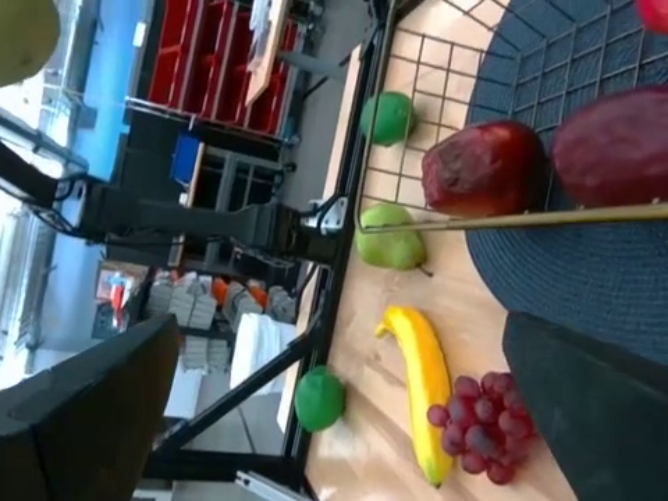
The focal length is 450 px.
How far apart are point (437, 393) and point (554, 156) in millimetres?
230

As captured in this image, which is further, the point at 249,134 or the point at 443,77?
the point at 249,134

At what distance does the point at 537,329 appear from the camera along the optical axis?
0.10 m

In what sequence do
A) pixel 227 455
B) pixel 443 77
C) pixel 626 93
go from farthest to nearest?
pixel 227 455, pixel 443 77, pixel 626 93

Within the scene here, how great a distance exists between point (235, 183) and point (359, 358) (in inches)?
157.37

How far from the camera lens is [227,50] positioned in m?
4.13

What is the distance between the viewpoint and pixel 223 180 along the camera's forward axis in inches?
169.80

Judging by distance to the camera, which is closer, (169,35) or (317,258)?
(317,258)

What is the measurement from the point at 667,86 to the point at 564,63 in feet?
0.48

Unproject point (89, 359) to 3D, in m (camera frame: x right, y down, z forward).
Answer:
(-0.043, 0.019, 0.075)

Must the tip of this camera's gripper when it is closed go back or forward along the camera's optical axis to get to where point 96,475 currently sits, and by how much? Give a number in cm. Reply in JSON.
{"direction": "back", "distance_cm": 4.1}

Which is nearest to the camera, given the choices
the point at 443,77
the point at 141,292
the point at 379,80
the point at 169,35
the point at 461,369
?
the point at 461,369

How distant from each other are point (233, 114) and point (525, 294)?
4295 mm

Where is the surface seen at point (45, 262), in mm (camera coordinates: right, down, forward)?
(-3234, 132, 4756)

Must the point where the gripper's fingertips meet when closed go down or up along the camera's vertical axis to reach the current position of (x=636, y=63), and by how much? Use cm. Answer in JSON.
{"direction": "up", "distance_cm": 14.3}

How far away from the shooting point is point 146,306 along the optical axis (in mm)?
2591

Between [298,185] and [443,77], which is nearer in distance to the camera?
[443,77]

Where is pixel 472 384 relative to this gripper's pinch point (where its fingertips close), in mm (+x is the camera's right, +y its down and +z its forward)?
(99, 79, 226)

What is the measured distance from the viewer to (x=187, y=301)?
2.64 metres

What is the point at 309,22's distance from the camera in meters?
4.49

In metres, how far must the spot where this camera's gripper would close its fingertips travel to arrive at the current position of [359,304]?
0.54

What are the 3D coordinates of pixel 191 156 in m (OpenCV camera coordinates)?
(-1.384, -0.909, 4.253)

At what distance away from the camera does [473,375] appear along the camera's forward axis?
0.40 meters

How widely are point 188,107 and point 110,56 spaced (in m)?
0.99

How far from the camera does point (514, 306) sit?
37.3 cm

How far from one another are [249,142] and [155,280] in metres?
2.09

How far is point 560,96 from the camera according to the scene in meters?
0.37
